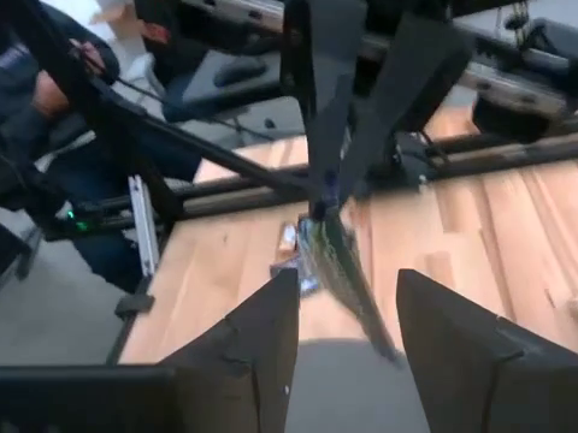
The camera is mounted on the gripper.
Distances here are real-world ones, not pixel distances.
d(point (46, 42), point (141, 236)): 280 millimetres
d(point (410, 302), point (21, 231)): 2921 millimetres
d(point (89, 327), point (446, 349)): 1943 millimetres
